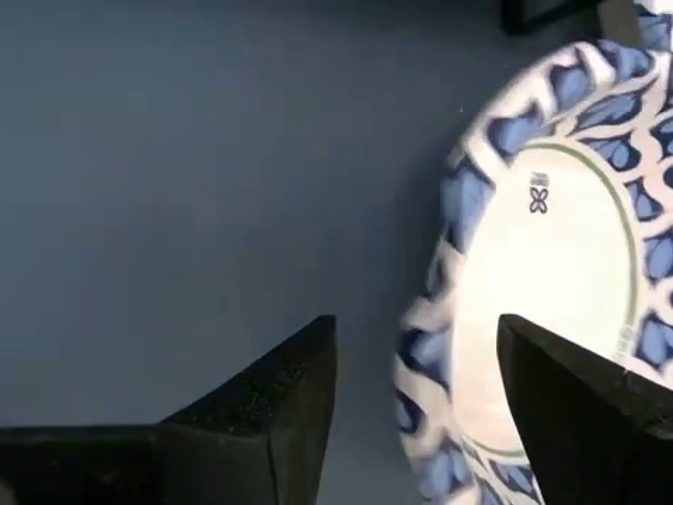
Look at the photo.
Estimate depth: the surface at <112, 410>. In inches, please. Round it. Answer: 5 in
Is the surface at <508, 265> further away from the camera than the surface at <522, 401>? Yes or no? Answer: yes
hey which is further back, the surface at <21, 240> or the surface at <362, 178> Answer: the surface at <362, 178>
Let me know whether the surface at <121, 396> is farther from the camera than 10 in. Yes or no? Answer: no
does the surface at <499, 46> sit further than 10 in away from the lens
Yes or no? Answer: no
